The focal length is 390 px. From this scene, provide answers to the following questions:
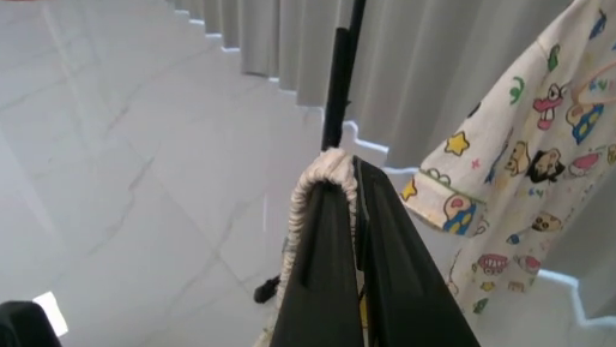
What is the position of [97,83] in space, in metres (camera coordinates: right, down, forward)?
(-0.973, -0.416, 1.812)

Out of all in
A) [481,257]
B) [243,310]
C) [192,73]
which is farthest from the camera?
[192,73]

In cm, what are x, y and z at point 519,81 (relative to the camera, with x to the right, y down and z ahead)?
(17.9, -7.8, 32.4)

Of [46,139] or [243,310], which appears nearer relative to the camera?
[243,310]

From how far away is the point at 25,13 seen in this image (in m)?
2.266

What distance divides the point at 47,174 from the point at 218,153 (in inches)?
23.59

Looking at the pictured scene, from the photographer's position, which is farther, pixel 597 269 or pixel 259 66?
pixel 259 66

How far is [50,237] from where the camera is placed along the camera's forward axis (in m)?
1.189

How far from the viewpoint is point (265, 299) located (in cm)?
108.9

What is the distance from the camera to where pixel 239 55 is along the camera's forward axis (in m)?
2.128

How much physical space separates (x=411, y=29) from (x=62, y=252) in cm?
129.7

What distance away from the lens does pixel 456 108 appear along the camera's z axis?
1278mm

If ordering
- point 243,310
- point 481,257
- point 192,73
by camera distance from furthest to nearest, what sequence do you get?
point 192,73 > point 243,310 > point 481,257

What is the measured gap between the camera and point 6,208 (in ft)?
4.107

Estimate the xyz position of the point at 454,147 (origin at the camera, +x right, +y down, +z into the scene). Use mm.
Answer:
(134, -24, 350)

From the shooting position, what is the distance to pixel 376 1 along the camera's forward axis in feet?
4.392

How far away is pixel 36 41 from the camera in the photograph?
204.8 centimetres

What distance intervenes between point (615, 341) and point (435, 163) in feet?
3.717

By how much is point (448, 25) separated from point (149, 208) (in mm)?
1126

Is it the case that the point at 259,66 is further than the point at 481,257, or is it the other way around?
the point at 259,66

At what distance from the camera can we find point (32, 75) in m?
1.821

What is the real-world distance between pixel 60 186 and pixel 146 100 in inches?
22.36

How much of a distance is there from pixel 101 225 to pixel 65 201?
0.573ft
